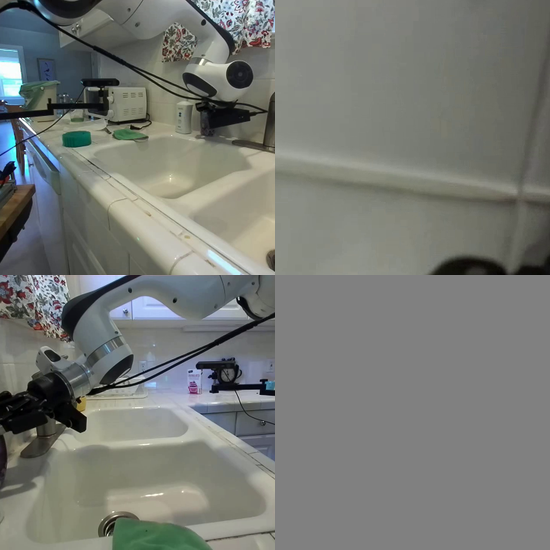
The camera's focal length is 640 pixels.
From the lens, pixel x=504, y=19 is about 16.8 centimeters away.
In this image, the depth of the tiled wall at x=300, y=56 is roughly 13.7 centimeters.
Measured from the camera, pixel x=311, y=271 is 14.6 centimeters away.
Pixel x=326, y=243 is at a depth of 14.8 centimeters.
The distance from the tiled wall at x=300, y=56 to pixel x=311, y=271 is 4.6 centimeters.
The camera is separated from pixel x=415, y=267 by 16.4 centimeters.
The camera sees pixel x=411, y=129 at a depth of 15.6 centimeters.
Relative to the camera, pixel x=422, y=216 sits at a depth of 16.2 centimeters.
